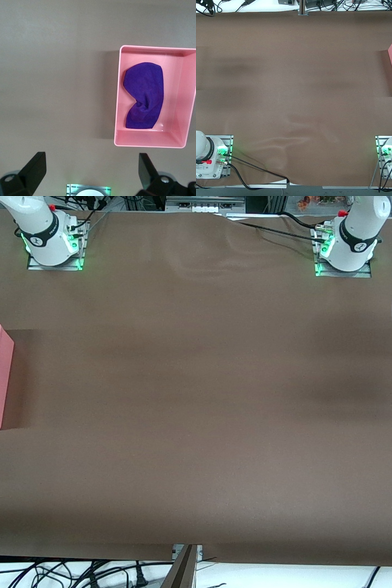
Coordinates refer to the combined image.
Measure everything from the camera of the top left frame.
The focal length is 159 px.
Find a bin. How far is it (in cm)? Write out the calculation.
Position in the image: (189, 98)
Edge pixels: (117, 95), (194, 99)
Span in the image = sqrt((194 - 117)^2 + (99 - 95)^2) = 77 px
Physical span ≈ 25.1 cm
Depth = focal length * physical span / span in the image = 159 * 25.1 / 77 = 51.8 cm
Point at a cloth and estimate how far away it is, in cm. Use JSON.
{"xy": [146, 96], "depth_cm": 54.0}
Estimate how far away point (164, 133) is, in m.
0.61
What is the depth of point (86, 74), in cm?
56.4
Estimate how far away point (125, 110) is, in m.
0.60
